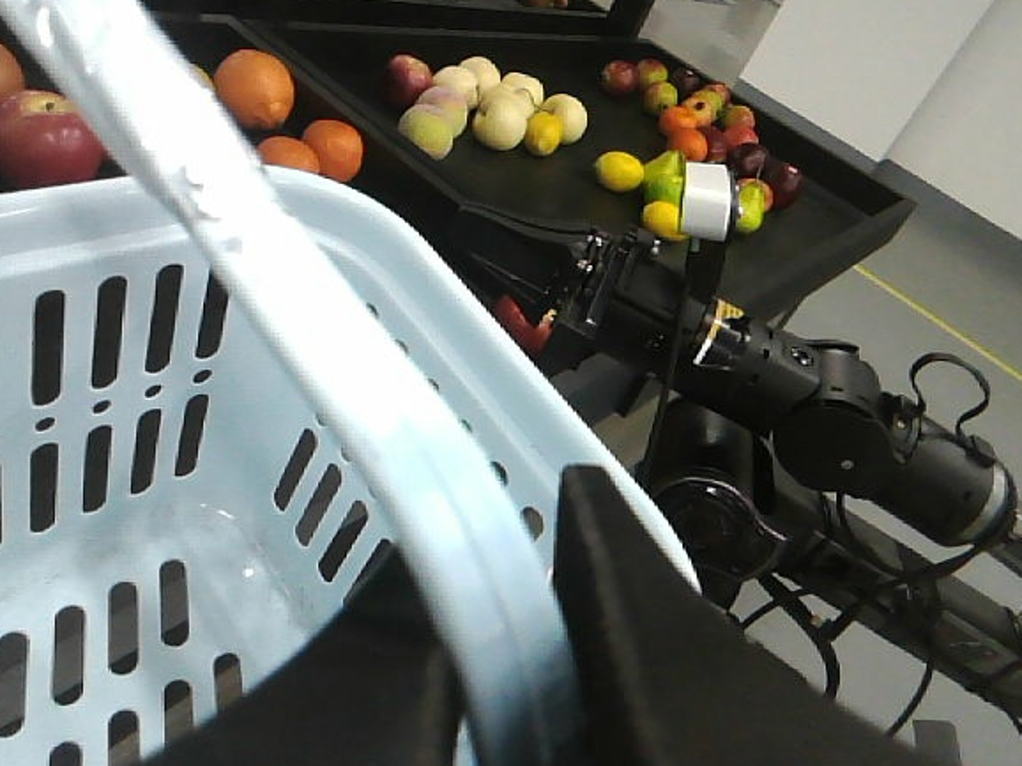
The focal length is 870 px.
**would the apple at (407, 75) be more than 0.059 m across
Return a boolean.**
True

